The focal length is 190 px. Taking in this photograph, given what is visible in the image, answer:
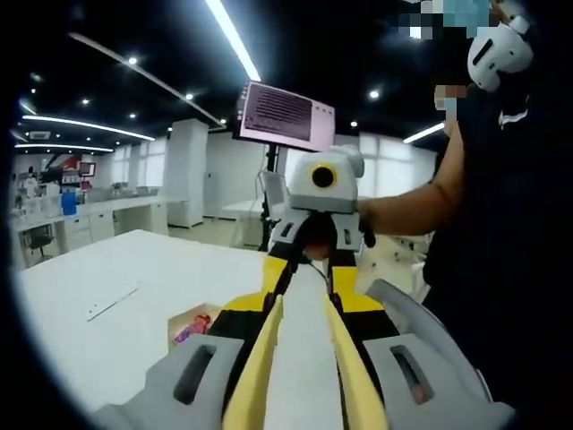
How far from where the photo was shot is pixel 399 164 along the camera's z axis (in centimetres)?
449.8

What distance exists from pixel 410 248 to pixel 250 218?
2635 mm

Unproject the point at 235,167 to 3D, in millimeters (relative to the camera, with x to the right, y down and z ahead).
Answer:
(-1664, -1132, 4542)

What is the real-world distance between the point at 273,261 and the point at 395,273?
2.615m

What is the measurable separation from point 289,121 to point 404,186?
4.580 metres

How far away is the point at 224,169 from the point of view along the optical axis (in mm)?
4551

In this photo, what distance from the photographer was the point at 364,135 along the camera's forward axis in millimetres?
4503

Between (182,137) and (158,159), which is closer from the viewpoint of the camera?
(182,137)

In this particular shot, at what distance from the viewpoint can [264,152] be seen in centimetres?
449.2

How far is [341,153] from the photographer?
22.0cm

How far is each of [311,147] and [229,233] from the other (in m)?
3.269

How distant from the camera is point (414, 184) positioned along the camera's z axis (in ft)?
14.775

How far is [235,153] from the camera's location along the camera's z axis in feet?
14.814

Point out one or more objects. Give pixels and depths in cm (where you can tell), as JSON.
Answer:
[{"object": "stand", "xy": [271, 159], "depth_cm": 106.3}, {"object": "white table", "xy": [107, 296]}, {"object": "small open box", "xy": [192, 324], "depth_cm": 30.4}]

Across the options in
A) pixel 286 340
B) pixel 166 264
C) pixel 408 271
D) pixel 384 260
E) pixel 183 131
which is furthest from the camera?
pixel 183 131

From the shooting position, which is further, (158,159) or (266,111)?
(158,159)

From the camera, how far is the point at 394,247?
11.209 feet

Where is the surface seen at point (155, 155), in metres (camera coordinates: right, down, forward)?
(-4.144, -1.626, 4.055)
